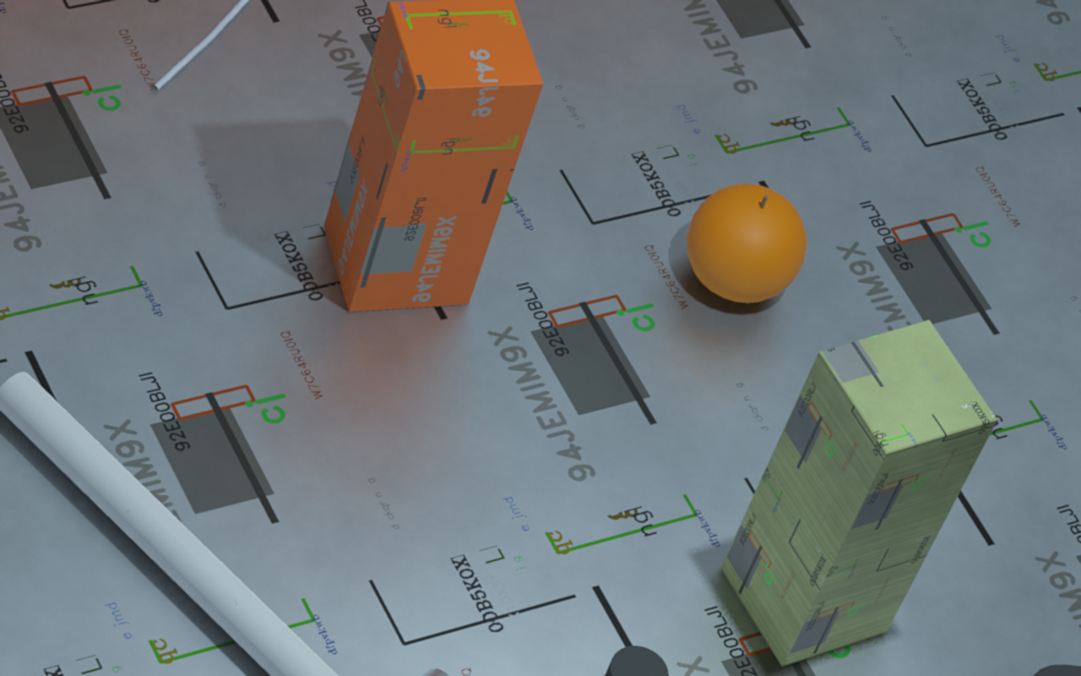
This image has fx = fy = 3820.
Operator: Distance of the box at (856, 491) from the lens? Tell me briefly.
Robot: 2.02 m, roughly.
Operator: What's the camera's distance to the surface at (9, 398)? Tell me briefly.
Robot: I'd estimate 2.10 m.
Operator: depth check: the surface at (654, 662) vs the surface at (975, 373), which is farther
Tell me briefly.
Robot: The surface at (975, 373), by depth.
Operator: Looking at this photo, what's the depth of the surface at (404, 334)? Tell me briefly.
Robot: It's about 2.22 m away.
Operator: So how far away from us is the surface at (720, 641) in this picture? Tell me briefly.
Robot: Around 2.13 m.
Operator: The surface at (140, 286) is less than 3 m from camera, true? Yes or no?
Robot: Yes.
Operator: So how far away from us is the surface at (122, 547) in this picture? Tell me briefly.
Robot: Somewhere near 2.08 m.
